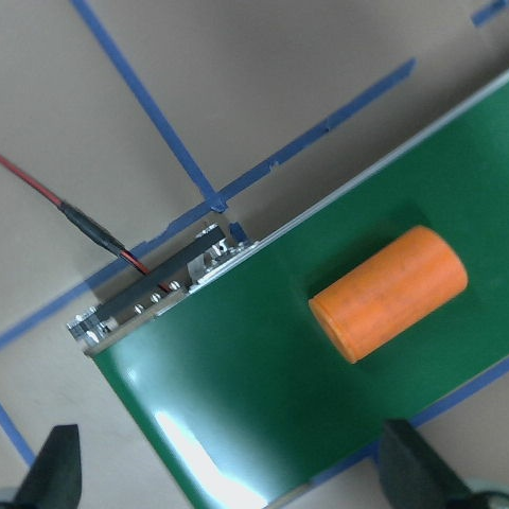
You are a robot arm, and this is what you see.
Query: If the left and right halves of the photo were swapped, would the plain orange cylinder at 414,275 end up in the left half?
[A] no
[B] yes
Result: [B]
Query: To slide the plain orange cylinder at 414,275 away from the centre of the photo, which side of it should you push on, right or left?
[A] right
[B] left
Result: [B]
